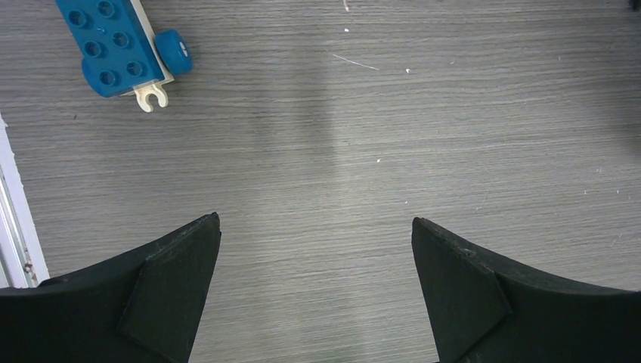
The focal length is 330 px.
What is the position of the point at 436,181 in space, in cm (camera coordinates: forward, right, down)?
(28.0, 10.0, -0.2)

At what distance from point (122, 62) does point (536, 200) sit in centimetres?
34.2

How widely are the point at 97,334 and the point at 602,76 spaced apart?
37.2cm

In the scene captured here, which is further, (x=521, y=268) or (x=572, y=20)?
(x=572, y=20)

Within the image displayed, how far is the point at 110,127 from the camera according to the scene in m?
0.236

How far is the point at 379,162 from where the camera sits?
269 millimetres

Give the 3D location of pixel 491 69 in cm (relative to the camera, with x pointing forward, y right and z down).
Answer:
(26.0, 13.7, -9.1)

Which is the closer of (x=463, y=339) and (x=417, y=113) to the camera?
(x=463, y=339)

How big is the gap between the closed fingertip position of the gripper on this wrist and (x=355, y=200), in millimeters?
130

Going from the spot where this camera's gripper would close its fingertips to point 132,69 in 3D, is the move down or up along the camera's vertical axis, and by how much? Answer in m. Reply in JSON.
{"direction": "up", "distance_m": 0.083}

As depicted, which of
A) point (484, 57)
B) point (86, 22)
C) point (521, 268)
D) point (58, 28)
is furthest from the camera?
point (484, 57)

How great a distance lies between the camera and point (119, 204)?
9.90 inches

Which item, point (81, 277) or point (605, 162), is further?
point (605, 162)

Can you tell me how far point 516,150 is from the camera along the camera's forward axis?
28.2 centimetres

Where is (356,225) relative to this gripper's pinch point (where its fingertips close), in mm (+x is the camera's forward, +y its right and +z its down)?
(133, 34, 18)

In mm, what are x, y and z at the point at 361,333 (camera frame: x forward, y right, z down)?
(314, 40, 144)

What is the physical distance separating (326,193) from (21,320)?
0.226 m

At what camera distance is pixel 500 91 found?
0.265 m

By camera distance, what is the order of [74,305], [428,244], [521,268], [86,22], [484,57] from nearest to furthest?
[74,305] → [521,268] → [428,244] → [86,22] → [484,57]

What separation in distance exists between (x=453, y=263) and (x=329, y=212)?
0.177 meters

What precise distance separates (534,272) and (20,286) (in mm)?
353

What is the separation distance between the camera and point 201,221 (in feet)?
0.423

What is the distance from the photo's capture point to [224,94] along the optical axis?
24.0cm

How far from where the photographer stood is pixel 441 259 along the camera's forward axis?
4.48 inches

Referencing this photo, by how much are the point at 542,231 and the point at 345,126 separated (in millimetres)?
218

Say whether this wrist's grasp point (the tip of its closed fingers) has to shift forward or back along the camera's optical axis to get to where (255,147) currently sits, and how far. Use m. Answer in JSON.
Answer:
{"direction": "forward", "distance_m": 0.104}

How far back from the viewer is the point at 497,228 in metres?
0.301
